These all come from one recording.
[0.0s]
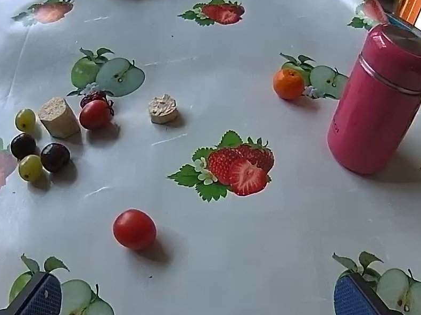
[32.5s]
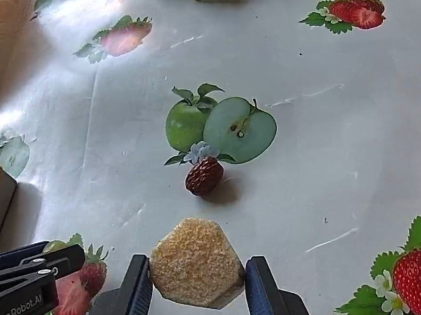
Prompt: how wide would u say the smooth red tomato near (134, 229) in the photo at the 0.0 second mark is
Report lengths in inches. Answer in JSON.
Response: {"result_in": 1.4}

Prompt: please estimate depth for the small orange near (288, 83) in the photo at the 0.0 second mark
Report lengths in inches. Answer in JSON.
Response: {"result_in": 13.1}

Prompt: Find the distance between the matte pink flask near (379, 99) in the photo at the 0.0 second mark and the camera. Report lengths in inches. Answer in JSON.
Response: {"result_in": 8.9}

